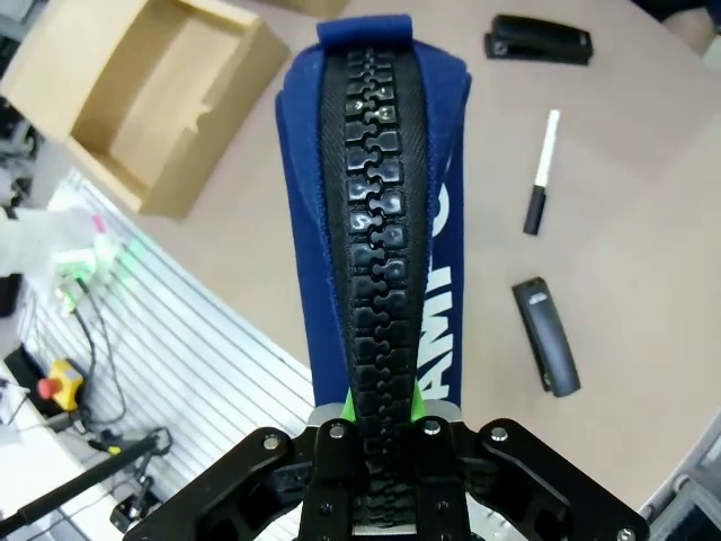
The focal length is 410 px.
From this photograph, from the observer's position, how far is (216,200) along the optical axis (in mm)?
457

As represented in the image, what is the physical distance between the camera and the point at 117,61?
1.322 feet

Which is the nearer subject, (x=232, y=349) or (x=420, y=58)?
(x=420, y=58)

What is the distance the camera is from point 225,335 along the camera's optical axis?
616 millimetres

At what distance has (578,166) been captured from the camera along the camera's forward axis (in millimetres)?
376

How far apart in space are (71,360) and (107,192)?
425 millimetres

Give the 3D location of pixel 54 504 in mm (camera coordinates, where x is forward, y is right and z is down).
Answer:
(330, -357, 263)

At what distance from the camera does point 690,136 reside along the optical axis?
343 mm

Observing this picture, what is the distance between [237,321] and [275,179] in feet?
0.86

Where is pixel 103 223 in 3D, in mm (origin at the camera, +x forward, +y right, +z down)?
(649, -473, -100)

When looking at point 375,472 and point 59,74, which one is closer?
point 375,472

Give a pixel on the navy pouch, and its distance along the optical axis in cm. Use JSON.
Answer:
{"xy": [373, 193], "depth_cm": 9.0}

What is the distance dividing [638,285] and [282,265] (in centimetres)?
38.9

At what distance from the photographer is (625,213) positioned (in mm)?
368

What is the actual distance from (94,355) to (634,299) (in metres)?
0.87

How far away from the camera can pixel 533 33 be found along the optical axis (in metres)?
0.34

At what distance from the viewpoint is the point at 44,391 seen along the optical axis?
1.976ft

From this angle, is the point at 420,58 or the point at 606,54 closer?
the point at 420,58
